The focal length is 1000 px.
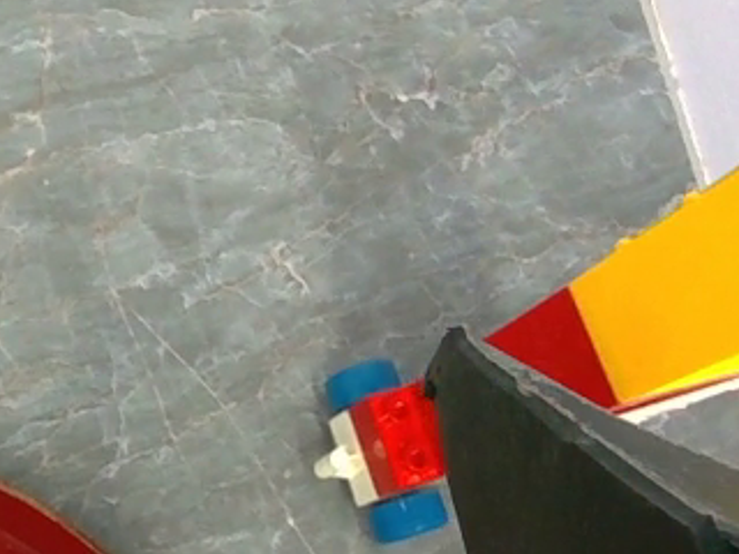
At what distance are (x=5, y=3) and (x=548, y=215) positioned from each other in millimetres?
250

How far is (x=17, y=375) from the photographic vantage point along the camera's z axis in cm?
34.2

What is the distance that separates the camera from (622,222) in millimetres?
469

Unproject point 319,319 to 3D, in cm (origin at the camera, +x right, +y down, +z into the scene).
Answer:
(-2.1, 1.7, 39.5)

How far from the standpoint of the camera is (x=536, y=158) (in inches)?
18.32

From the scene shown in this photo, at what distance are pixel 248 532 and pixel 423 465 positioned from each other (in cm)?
6.9

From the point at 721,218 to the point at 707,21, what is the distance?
1.229ft

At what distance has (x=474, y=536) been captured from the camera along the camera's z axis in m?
0.14

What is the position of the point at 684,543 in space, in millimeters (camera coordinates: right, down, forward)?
(24, 21, 87)

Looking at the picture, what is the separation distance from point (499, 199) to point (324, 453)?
0.14 meters

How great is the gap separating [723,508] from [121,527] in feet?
0.92

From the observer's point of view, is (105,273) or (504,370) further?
(105,273)

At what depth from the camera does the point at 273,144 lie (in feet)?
1.37

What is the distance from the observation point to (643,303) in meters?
0.24

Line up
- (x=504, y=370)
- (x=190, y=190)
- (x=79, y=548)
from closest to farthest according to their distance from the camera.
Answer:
(x=504, y=370)
(x=79, y=548)
(x=190, y=190)

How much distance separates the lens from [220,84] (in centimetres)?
41.9

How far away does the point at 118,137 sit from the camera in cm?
39.2

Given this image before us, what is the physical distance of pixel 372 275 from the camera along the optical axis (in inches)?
16.22

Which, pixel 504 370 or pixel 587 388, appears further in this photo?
pixel 587 388

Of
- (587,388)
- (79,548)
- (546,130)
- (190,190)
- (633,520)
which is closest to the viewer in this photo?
(633,520)

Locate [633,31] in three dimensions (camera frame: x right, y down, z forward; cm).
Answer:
(12.5, -12.0, 51.7)

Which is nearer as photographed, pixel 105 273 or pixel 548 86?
pixel 105 273

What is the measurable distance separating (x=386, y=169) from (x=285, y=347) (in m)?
0.10
